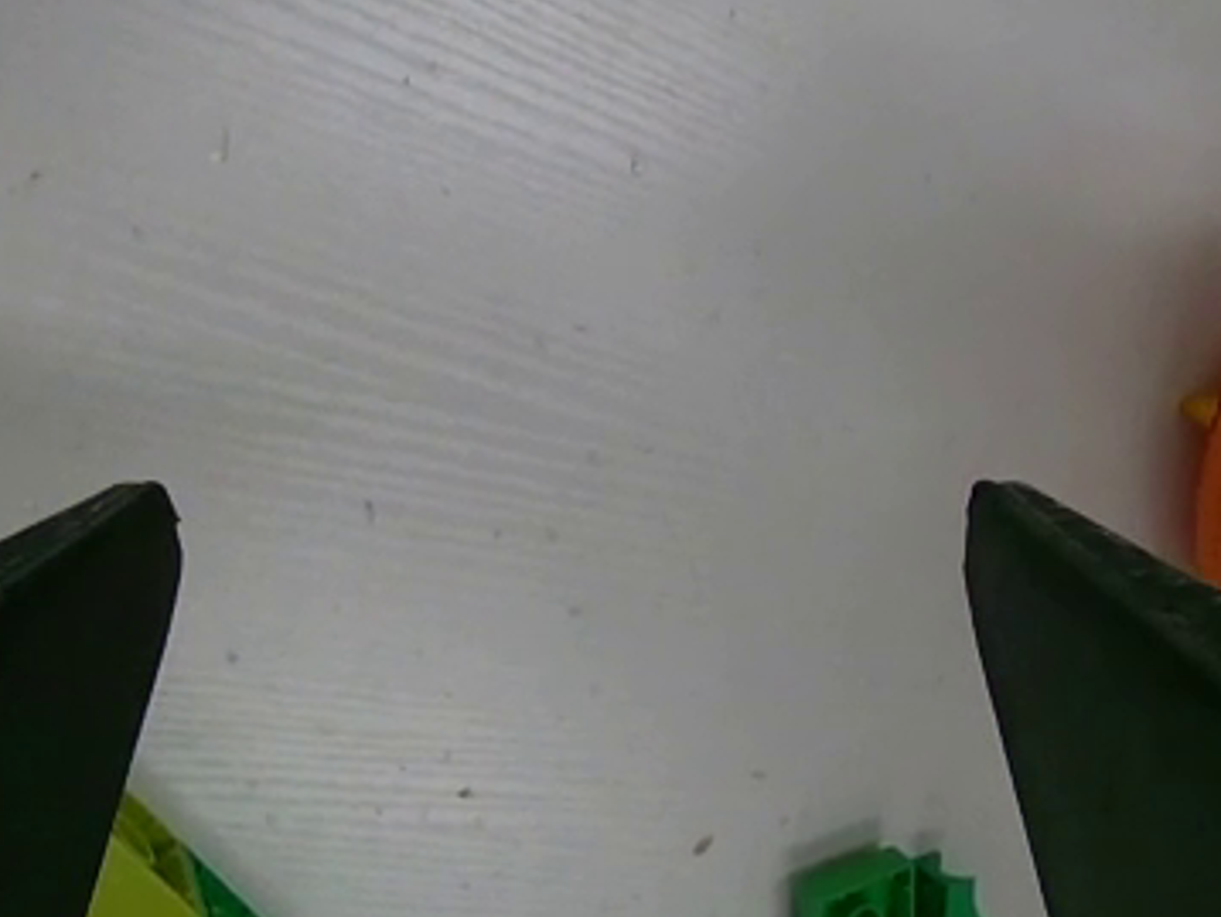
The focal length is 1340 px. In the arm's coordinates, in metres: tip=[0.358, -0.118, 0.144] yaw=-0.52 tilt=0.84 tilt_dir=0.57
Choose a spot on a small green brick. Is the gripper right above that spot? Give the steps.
Small green brick: at (850, 901)
Going straight down, the gripper lands at: (284, 350)
Gap right in the image ≈ 0.142 m
Gap up in the image ≈ -0.161 m
Image right, in the arm's axes = (cos(yaw), sin(yaw)) = (cos(-0.52), sin(-0.52)) = (0.868, -0.497)
Image up, in the arm's axes = (-sin(yaw), cos(yaw)) = (0.497, 0.868)
Move = gap right × image right + gap up × image up = 0.142 × (0.868, -0.497) + (-0.161) × (0.497, 0.868) = (0.043, -0.210) m
Target = tip + move = (0.358, -0.118) + (0.043, -0.210) = (0.401, -0.328) m
Length of the move = √(0.043² + (-0.210)²) = 0.214 m
Lined up (within 0.02 m)? 0.214 ≥ 0.02, so no
